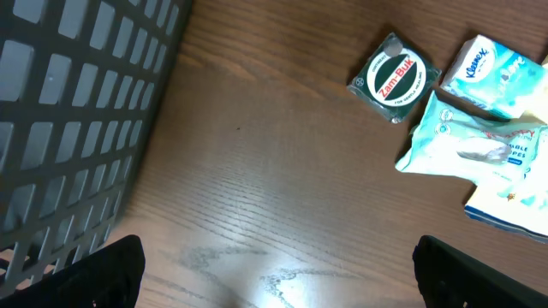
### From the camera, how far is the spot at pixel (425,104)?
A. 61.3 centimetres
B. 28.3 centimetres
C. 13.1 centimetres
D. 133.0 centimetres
B

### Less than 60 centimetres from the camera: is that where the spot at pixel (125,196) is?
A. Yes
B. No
A

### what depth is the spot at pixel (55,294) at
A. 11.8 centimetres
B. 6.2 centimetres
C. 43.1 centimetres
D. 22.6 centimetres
B

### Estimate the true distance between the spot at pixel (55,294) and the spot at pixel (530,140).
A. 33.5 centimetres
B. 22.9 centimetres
A

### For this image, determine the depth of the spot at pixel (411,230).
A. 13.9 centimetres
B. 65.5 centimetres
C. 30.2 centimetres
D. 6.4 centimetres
C

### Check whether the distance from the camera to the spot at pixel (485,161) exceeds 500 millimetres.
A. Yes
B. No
B

